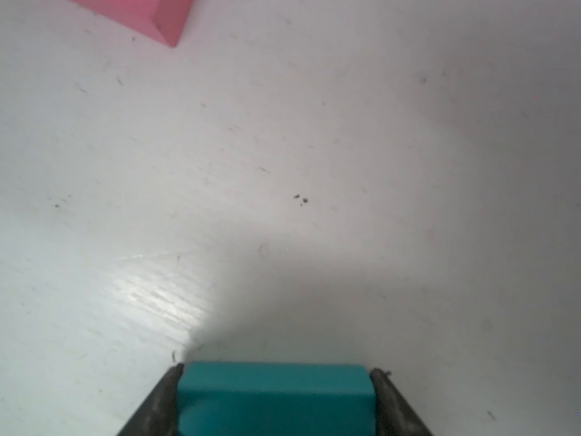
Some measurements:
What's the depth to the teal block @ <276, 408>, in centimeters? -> roughly 7.7cm
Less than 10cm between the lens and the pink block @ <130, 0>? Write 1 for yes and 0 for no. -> 1
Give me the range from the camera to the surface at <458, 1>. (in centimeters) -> roughly 8.9cm
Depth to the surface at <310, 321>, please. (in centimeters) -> roughly 9.3cm
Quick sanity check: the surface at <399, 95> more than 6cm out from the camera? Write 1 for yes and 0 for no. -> 1
